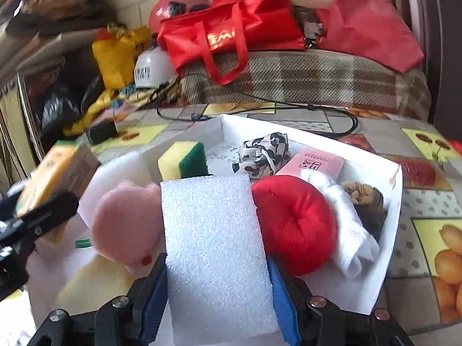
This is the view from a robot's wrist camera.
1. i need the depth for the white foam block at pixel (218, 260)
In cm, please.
10.9 cm
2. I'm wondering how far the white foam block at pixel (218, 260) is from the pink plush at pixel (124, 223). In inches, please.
2.9 in
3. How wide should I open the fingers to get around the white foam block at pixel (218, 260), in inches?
2.0 in
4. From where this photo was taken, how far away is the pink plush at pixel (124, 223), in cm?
14.4 cm
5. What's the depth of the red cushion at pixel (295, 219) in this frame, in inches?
5.5 in
